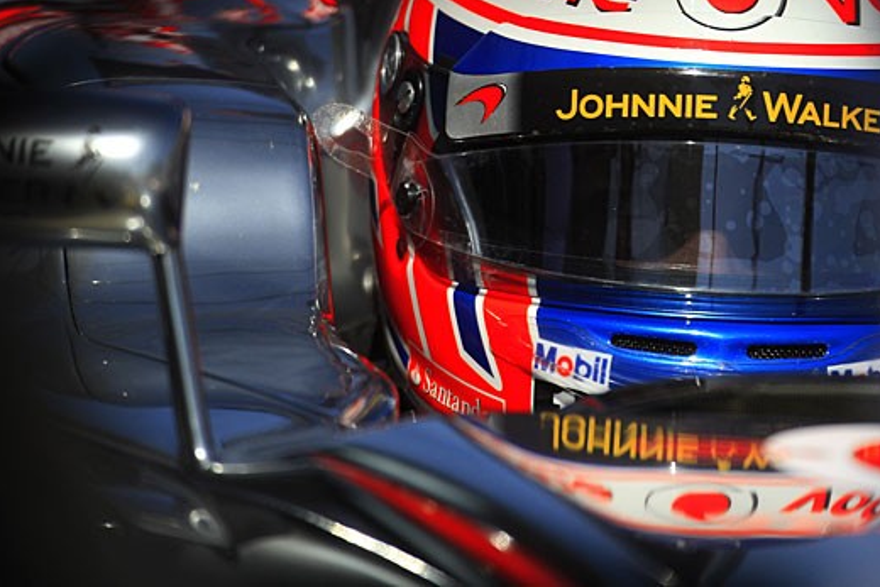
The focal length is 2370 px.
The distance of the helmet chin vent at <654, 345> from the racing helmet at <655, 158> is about 83 mm.
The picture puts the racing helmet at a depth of 1019 mm.
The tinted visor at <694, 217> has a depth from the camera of 1021 mm.
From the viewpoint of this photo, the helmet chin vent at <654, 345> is 1032 mm away.
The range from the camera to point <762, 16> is 1035 mm.
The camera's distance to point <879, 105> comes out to 1032 mm.
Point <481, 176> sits 1058 mm from the camera.
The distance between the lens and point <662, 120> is 1016 mm.
